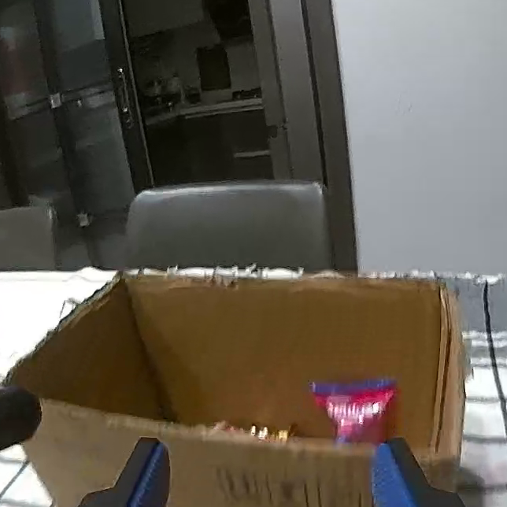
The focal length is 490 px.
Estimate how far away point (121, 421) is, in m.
0.198
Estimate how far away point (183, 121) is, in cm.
343.3
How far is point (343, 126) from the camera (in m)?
1.271
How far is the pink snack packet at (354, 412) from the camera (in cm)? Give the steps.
True size ≈ 4.9 cm
Endpoints: (326, 412), (397, 412)
Size in pixels = 397 - 326 = 71 px
Distance = focal length * true size / size in pixels = 490 * 4.9 / 71 = 33.8 cm
